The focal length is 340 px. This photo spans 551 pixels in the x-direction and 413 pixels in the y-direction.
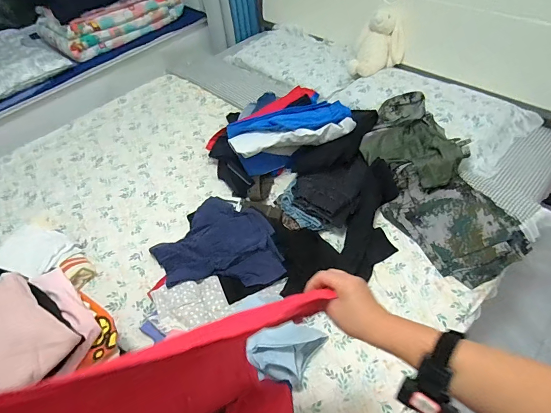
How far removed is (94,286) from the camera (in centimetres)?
106.9

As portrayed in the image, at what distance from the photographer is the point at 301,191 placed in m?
1.14

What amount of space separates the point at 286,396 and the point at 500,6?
5.167ft

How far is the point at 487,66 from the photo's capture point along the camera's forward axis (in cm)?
147.3

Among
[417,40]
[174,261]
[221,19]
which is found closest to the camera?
[174,261]

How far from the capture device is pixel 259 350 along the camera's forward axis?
83.5 centimetres

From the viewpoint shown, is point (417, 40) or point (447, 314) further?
point (417, 40)

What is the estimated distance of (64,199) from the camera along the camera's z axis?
1.33 meters

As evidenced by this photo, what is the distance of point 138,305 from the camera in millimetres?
1032

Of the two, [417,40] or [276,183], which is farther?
[417,40]

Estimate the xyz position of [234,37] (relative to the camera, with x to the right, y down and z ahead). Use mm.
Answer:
(-260, -1072, 2169)

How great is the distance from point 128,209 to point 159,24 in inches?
50.99

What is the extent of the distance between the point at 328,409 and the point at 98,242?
897 mm

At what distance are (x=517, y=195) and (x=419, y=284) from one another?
51.7 centimetres

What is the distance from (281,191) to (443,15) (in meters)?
1.07

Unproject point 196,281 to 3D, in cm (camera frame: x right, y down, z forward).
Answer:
(-24.0, 22.6, 103.3)

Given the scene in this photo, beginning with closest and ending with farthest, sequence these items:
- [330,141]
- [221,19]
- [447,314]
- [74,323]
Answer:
[74,323] < [447,314] < [330,141] < [221,19]

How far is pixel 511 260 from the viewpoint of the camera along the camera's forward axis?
3.308 feet

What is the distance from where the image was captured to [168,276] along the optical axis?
104.7 cm

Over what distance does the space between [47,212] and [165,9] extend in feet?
4.50

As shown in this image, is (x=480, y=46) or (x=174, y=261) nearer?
(x=174, y=261)

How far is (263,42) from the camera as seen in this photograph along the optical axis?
189.1 cm

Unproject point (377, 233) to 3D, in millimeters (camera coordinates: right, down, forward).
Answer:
(329, 88, 1102)
